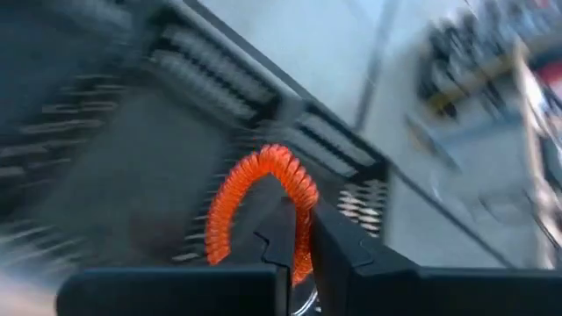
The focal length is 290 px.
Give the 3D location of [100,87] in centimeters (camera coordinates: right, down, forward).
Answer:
(-20.0, -8.2, 31.5)

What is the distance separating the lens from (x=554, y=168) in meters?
1.295

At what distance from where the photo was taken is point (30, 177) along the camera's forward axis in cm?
26.1

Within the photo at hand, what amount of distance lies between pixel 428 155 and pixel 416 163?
197 mm

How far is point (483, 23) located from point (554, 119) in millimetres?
1033

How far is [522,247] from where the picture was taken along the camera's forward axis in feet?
6.582

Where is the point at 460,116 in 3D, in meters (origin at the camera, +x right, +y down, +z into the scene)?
(1.585, -0.389, 2.468)

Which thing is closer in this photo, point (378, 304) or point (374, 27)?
point (378, 304)

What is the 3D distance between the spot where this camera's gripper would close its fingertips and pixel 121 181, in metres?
0.263

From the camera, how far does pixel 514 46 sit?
1746 millimetres

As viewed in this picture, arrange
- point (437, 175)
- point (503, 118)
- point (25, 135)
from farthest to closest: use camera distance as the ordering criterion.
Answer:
point (437, 175) → point (503, 118) → point (25, 135)

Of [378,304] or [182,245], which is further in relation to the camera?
[182,245]

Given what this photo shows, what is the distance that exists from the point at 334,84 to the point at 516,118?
1.187 metres

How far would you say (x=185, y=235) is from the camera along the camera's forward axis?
0.321 metres

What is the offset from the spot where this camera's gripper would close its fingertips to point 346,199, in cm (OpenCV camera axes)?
(9.6, 4.4, 34.6)

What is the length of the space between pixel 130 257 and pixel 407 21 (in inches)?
121.10

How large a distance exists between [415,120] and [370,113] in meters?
0.477

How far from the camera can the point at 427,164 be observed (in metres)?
2.153

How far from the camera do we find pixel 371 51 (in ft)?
7.215

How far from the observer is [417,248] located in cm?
182.5

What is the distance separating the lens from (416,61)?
2532 millimetres

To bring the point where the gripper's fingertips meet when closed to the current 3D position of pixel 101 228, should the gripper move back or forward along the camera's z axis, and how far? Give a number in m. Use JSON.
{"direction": "forward", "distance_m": 0.171}

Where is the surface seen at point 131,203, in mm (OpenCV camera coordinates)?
(-158, 45, 301)

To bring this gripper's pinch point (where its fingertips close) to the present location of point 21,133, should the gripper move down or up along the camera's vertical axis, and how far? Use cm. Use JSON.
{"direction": "up", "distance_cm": 4.4}

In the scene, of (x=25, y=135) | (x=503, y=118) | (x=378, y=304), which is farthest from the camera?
(x=503, y=118)

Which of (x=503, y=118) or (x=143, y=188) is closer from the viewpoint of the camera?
(x=143, y=188)

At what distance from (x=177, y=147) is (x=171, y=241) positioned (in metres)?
0.110
